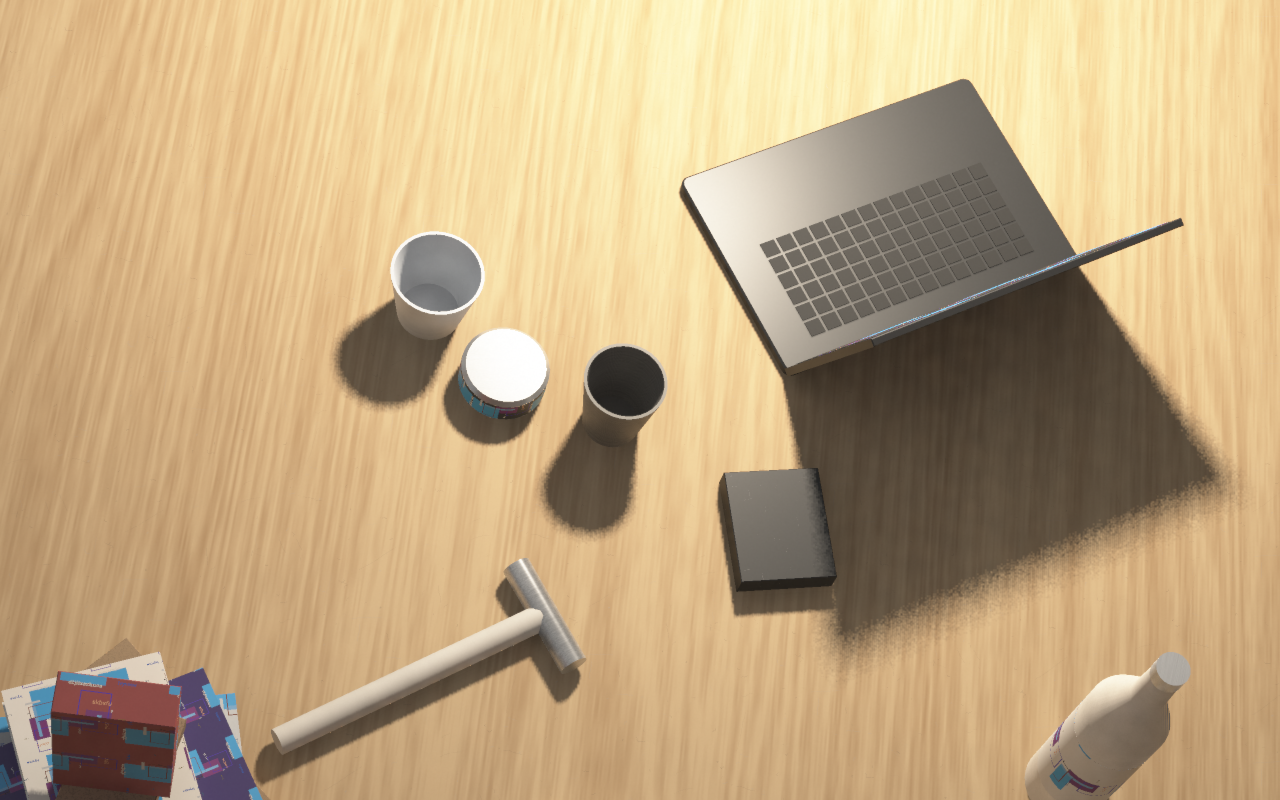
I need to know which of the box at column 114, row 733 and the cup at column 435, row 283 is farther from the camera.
The cup.

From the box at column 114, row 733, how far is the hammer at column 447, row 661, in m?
0.4 m.

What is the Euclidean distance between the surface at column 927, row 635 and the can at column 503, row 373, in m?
0.5 m.

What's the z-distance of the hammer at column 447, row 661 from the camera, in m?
2.6 m.

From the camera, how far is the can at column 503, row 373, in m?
2.7 m.

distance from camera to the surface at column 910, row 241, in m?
2.9 m.

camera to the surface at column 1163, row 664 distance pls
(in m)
2.4 m.

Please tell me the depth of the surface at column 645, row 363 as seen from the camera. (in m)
2.7 m.

